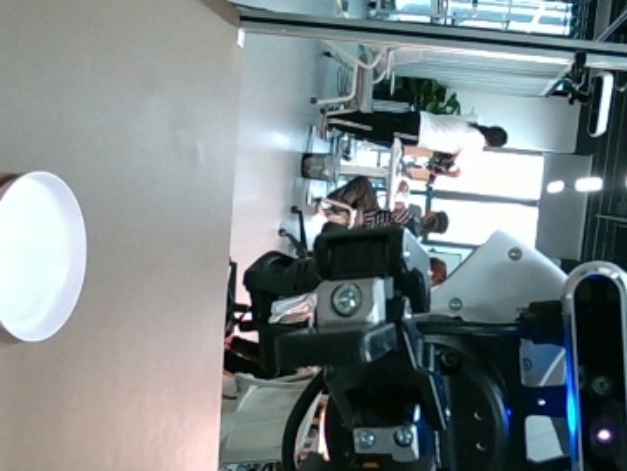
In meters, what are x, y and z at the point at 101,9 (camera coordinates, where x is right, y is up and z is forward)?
(-0.267, 0.286, 0.946)

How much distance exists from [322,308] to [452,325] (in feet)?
0.221

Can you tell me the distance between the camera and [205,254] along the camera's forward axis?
4.589ft

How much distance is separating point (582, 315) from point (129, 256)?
94.0 centimetres

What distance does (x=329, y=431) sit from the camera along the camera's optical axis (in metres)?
0.182

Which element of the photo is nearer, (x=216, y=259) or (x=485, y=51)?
(x=485, y=51)

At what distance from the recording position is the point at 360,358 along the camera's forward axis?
0.154 m

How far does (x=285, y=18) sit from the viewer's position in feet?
4.715

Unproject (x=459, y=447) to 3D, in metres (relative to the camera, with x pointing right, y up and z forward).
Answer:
(0.048, -0.070, 0.212)

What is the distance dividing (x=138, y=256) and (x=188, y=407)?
40.9 centimetres

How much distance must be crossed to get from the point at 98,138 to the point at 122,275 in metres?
0.209

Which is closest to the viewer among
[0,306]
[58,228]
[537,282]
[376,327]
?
[376,327]

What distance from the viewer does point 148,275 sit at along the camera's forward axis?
1138 millimetres

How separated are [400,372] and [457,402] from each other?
0.047 metres

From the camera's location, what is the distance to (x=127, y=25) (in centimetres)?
102.3

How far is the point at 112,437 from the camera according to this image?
3.385 feet

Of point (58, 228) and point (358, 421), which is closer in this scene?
point (358, 421)

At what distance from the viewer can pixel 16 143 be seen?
2.570 feet

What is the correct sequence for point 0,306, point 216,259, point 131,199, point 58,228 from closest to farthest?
point 0,306 → point 58,228 → point 131,199 → point 216,259

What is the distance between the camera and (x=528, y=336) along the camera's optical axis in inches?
8.21

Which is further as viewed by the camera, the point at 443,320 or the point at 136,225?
the point at 136,225

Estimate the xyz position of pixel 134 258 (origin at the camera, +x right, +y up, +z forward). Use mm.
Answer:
(-271, -38, 1084)

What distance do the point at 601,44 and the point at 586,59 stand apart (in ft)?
0.130
